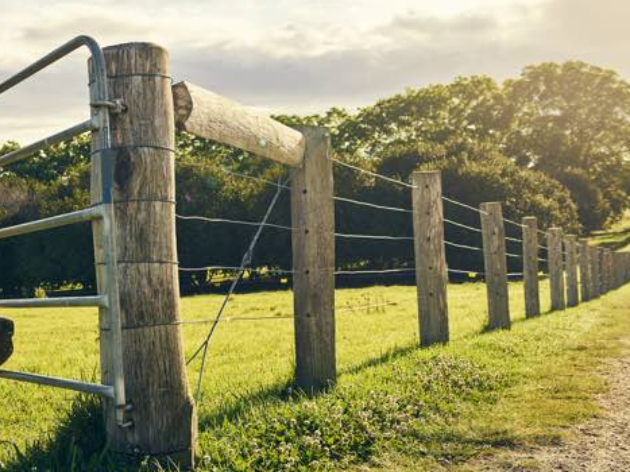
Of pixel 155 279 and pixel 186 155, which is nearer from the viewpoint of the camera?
pixel 155 279

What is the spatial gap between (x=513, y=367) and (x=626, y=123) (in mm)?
61747

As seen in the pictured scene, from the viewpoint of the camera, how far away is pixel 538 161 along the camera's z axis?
201 feet

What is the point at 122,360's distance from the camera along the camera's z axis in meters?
3.39

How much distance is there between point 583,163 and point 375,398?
59.7 metres

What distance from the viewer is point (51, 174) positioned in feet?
196

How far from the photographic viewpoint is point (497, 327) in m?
11.0

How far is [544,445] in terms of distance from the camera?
15.5 feet

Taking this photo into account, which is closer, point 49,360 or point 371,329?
point 49,360

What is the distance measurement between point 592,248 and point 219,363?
56.4 feet

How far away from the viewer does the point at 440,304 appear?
863 cm

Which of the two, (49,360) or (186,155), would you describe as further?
(186,155)

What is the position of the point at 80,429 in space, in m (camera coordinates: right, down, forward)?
(-1.11, 0.92, 3.69)

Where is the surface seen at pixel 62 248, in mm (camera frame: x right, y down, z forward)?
(-9870, 499, 30610)

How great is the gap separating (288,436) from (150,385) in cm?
103

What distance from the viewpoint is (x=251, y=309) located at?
644 inches

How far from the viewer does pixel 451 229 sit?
33.8 m

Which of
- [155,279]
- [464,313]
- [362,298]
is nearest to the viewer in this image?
[155,279]

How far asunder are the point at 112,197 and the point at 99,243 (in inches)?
9.7

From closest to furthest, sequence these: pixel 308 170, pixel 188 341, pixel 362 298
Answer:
pixel 308 170 → pixel 188 341 → pixel 362 298

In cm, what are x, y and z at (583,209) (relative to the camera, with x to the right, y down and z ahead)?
(1803, -176, 5535)

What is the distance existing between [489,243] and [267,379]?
231 inches

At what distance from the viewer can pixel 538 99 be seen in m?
64.2
